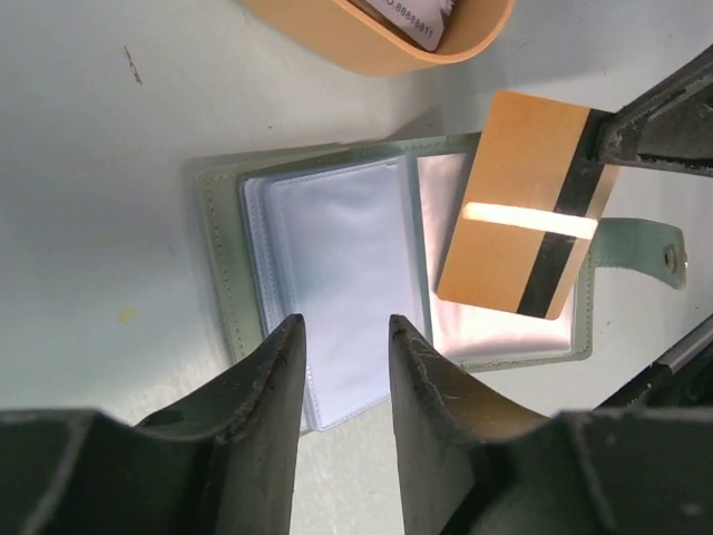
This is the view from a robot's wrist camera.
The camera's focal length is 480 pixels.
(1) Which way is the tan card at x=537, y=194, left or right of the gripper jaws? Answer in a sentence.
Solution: The tan card at x=537, y=194 lies to the gripper's right.
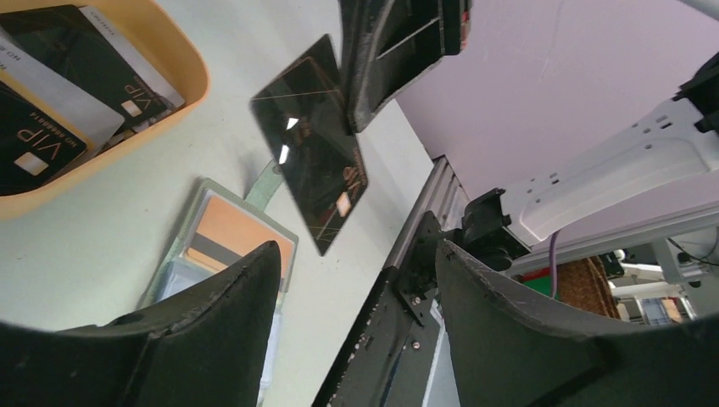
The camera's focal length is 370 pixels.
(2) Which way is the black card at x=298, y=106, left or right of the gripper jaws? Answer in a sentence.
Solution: The black card at x=298, y=106 lies to the gripper's left.
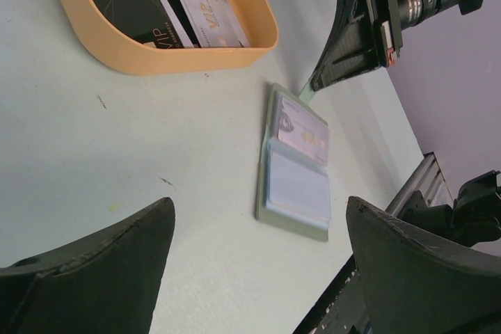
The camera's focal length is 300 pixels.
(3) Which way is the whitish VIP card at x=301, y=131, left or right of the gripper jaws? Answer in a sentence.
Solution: The whitish VIP card at x=301, y=131 lies to the gripper's right.
